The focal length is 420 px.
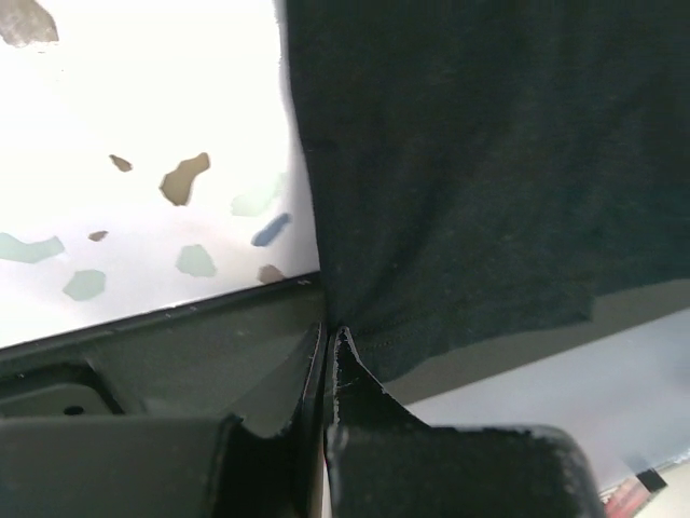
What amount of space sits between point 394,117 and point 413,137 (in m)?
0.010

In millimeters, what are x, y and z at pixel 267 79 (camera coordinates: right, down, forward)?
(-23, -51, 115)

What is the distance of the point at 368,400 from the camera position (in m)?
0.082

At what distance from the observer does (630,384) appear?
352mm

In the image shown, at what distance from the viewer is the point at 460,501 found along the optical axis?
3.0cm

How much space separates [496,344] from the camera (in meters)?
0.219

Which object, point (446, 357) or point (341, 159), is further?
point (446, 357)

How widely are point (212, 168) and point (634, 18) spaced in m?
0.146

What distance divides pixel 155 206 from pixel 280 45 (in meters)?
0.059

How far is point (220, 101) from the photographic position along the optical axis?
0.115 meters

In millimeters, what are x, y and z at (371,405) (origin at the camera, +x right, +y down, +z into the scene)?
(4, 27, 79)

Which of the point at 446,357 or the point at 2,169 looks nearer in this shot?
the point at 2,169

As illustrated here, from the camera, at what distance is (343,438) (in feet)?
0.109

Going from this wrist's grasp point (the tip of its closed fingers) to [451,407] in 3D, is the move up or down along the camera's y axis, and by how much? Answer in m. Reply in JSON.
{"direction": "down", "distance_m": 0.066}

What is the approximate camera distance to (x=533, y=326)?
21.6 centimetres

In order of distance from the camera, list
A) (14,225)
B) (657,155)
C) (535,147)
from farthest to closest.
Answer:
(657,155) → (535,147) → (14,225)

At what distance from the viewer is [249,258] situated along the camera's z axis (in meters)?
0.150

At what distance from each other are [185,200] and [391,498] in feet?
0.387

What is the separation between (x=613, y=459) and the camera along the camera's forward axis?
1.608 feet

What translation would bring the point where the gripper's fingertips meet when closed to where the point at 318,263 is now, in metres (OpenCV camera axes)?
(-0.005, -0.024, 0.014)

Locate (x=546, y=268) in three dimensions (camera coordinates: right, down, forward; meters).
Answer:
(0.088, 0.003, 0.190)

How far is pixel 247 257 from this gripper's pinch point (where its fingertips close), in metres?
0.039

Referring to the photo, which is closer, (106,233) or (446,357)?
(106,233)

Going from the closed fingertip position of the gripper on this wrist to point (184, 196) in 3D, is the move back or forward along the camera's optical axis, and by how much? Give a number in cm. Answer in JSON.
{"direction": "back", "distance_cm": 2.0}

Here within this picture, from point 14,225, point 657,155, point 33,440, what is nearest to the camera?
point 33,440

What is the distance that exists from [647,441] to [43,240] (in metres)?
0.619

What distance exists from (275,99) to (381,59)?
32 millimetres
